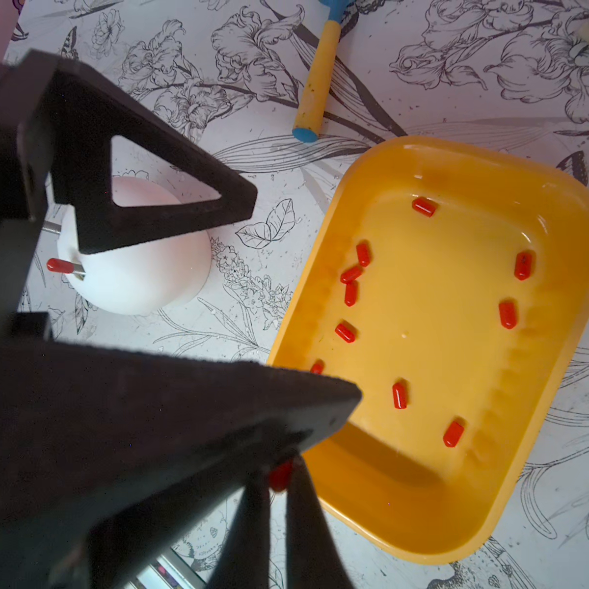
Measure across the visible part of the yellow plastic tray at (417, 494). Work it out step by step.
Physical size: about 24.4 cm
Edge pixels: (348, 524), (504, 154)
Size in the image = sqrt((504 - 348)^2 + (524 - 154)^2) = 402 px
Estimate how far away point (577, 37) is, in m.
0.26
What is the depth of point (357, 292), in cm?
29.4
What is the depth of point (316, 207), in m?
0.32
